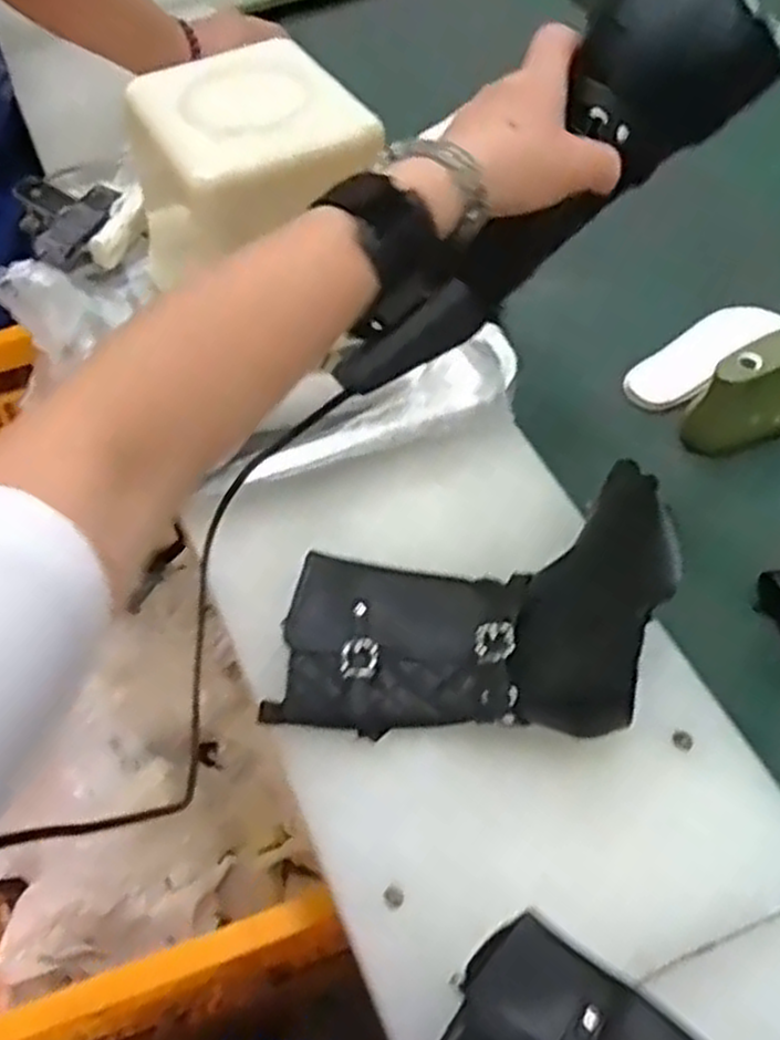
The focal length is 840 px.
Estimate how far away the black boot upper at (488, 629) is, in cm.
48.5
